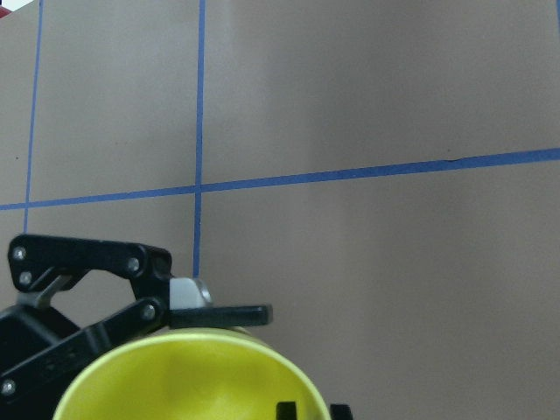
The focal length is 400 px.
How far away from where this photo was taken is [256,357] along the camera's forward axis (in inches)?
7.52

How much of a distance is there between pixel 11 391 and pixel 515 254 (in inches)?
14.41

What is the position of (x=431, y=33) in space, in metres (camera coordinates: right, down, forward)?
(0.152, -0.176, 0.404)

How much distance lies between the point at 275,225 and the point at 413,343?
19.2 centimetres

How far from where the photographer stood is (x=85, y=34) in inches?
27.76

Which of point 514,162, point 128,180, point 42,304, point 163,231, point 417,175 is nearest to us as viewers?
point 42,304

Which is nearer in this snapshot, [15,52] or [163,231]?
[163,231]

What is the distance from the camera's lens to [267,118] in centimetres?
49.3

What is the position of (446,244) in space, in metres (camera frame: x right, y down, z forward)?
(0.155, 0.034, 0.375)

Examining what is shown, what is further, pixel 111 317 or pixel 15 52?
pixel 15 52

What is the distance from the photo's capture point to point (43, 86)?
75.5cm

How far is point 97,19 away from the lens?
0.692 m

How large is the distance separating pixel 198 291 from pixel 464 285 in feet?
0.898

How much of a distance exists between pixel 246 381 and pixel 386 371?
237mm

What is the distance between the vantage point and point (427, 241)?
384 mm

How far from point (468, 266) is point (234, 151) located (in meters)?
0.300

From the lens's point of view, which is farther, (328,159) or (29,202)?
(29,202)

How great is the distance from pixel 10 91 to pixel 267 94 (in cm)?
62.9

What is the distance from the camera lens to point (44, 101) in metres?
0.748

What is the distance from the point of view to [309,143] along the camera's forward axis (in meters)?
0.460

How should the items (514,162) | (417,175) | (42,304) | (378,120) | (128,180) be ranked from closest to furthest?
(42,304), (514,162), (417,175), (378,120), (128,180)

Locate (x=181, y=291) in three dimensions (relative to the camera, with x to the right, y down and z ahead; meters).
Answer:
(-0.045, 0.038, 0.185)

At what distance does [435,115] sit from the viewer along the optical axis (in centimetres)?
39.4
